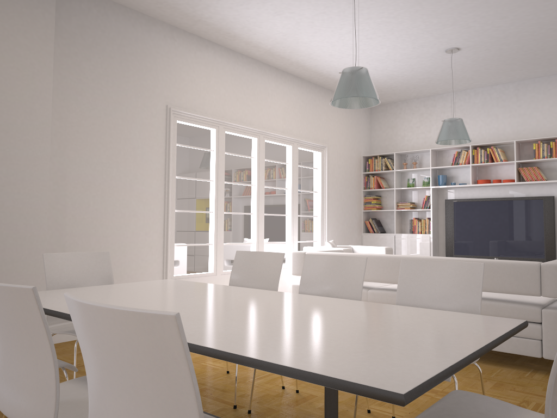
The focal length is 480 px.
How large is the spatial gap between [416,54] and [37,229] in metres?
5.20

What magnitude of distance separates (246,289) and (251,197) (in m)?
3.84

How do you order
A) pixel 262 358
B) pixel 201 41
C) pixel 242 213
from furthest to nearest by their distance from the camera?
1. pixel 242 213
2. pixel 201 41
3. pixel 262 358

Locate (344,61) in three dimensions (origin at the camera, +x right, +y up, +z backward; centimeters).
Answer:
(95, 198, -693)

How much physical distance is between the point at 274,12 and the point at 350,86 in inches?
66.9

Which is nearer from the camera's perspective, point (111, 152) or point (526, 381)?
point (526, 381)

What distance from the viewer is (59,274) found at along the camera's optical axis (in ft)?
10.4

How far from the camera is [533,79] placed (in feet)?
25.1

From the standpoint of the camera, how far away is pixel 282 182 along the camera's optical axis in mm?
7339

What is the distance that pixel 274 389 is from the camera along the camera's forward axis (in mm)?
3294

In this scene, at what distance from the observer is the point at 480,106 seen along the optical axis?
816cm

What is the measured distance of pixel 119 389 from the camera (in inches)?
46.4

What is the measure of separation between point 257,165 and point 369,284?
2.62m

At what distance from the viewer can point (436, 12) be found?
5.34 meters

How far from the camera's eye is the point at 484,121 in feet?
26.6

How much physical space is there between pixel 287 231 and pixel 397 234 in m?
2.33

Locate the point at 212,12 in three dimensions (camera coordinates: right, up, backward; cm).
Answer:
(-73, 208, -538)

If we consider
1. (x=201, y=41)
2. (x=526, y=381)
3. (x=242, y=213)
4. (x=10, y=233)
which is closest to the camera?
(x=526, y=381)

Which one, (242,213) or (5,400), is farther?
(242,213)

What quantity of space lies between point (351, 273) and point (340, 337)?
137cm

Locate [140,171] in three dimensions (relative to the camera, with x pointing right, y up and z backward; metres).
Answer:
(-1.53, 0.30, -5.33)

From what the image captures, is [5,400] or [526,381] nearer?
[5,400]

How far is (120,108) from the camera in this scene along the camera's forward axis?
5164 millimetres
